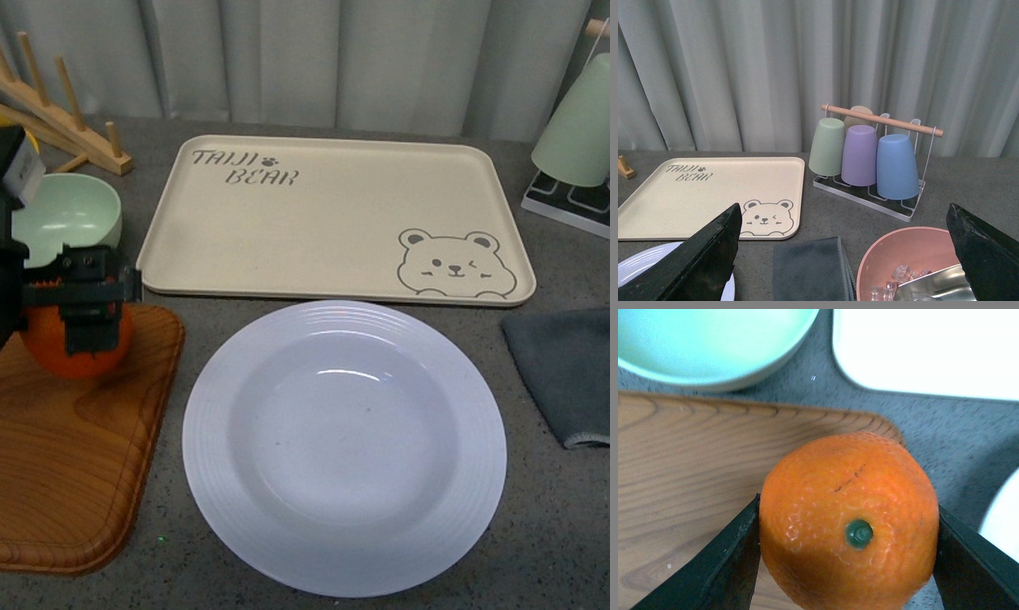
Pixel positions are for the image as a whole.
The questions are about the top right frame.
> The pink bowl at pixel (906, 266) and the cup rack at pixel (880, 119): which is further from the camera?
Looking at the pink bowl at pixel (906, 266) and the cup rack at pixel (880, 119), the one further back is the cup rack.
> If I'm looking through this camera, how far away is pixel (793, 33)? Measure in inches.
In camera coordinates, pixel (793, 33) has a depth of 22.9 in.
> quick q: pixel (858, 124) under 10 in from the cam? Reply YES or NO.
NO
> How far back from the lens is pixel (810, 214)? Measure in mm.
Along the camera's viewing axis, pixel (810, 214) is 509 mm out.
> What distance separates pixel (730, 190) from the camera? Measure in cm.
The range from the camera to pixel (730, 190) is 57.7 cm.
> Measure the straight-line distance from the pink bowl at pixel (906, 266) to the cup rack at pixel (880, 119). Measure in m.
Between the pink bowl at pixel (906, 266) and the cup rack at pixel (880, 119), the distance is 0.269 m.
